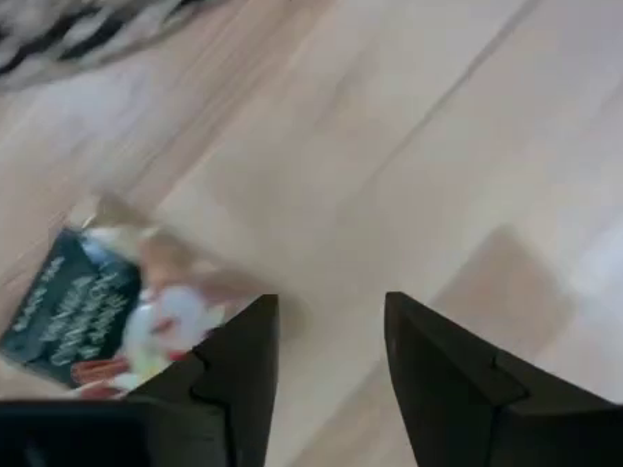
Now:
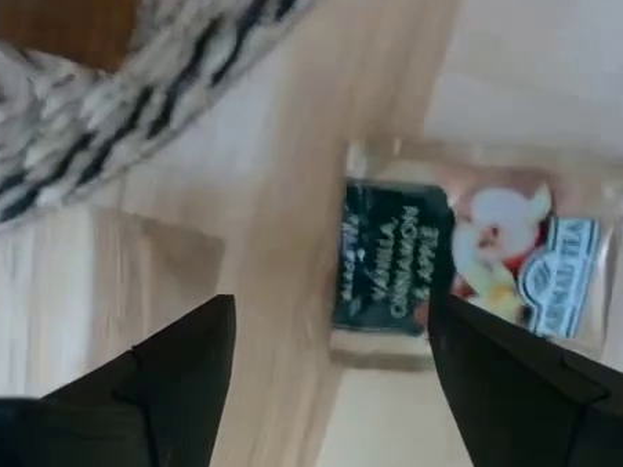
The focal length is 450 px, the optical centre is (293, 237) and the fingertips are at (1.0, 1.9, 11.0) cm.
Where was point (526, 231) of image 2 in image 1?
[195, 334]
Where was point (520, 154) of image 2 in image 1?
[218, 269]
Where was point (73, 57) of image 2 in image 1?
out of view
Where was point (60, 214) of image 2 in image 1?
out of view
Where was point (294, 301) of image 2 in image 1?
out of view
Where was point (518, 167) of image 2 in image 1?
[212, 279]
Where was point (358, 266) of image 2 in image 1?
[40, 305]
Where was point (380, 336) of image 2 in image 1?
[32, 375]
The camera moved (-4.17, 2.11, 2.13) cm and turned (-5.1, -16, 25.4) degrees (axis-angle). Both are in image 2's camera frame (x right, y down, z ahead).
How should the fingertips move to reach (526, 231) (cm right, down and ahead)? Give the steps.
Match in image 1: (195, 334)
Lens distortion: small
Corrected for the turn = (195, 334) rotated by (5.1, 16, -25.4) degrees = (360, 298)
Shift in x = 360 - 526 = -166 px
Pixels from centre = 360 - 293 = 67 px
Depth = (focal length * move right - pixels from centre * move ahead) / shift = (450 * (-4.17) - 67 * 2.13) / (-166) = (-1876.5 - 142.71) / (-166) = -2019.21 / (-166) = 12.2 cm
Right of the camera = (x - centre x) * depth / focal length = (526 - 293) * 12.2 / 450 = 6.3 cm
Down from the camera = (y - centre y) * depth / focal length = (231 - 237) * 12.2 / 450 = -0.2 cm
Offset = (right, down, depth) - fingertips = (6.3, -0.2, 12.2) - (1.0, 1.9, 11.0) = (5.3, -2.1, 1.2) cm
Between the fingers? no
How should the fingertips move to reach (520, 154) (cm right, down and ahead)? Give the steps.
Match in image 1: (218, 269)
Lens distortion: small
Corrected for the turn = (218, 269) rotated by (5.1, 16, -25.4) degrees = (353, 231)
Shift in x = 353 - 520 = -167 px
Pixels from centre = 353 - 293 = 60 px
Depth = (focal length * move right - pixels from centre * move ahead) / shift = (450 * (-4.17) - 60 * 2.13) / (-167) = (-1876.5 - 127.8) / (-167) = -2004.3 / (-167) = 12.0 cm
Right of the camera = (x - centre x) * depth / focal length = (520 - 293) * 12.0 / 450 = 6.1 cm
Down from the camera = (y - centre y) * depth / focal length = (154 - 237) * 12.0 / 450 = -2.2 cm
Offset = (right, down, depth) - fingertips = (6.1, -2.2, 12.0) - (1.0, 1.9, 11.0) = (5.1, -4.1, 1.0) cm
Between the fingers? no
